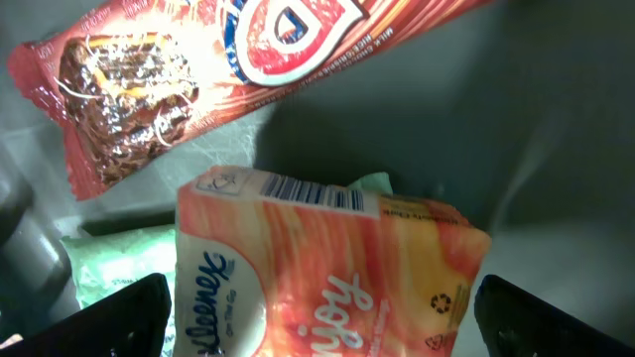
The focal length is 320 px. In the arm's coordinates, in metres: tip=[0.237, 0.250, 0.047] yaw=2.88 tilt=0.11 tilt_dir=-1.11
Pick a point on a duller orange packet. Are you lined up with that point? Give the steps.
Duller orange packet: pixel (327, 271)
Going straight down, the gripper lands at: (316, 292)
Offset right in the image ≈ 0.003 m
Offset up in the image ≈ 0.018 m
Image right, in the arm's axes = (cos(yaw), sin(yaw)) = (cos(2.88), sin(2.88)) = (-0.966, 0.259)
Image up, in the arm's axes = (-sin(yaw), cos(yaw)) = (-0.259, -0.966)
Move = offset right · image right + offset up · image up = 0.003 · (-0.966, 0.259) + 0.018 · (-0.259, -0.966) = (-0.008, -0.017) m
Goal = tip + move = (0.237, 0.250) + (-0.008, -0.017) = (0.229, 0.233) m
Length of the move = √((-0.008)² + (-0.017)²) = 0.019 m
Lined up (within 0.02 m)? 0.019 < 0.02, so yes
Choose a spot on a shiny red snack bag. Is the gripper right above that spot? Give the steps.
Shiny red snack bag: pixel (162, 67)
Going straight down, the gripper lands at: (316, 292)
Offset right in the image ≈ -0.043 m
Offset up in the image ≈ 0.062 m
Image right, in the arm's axes = (cos(yaw), sin(yaw)) = (cos(2.88), sin(2.88)) = (-0.966, 0.259)
Image up, in the arm's axes = (-sin(yaw), cos(yaw)) = (-0.259, -0.966)
Move = offset right · image right + offset up · image up = -0.043 · (-0.966, 0.259) + 0.062 · (-0.259, -0.966) = (0.025, -0.071) m
Goal = tip + move = (0.237, 0.250) + (0.025, -0.071) = (0.262, 0.179) m
Length of the move = √(0.025² + (-0.071)²) = 0.075 m
Lined up (within 0.02 m)? 0.075 ≥ 0.02, so no
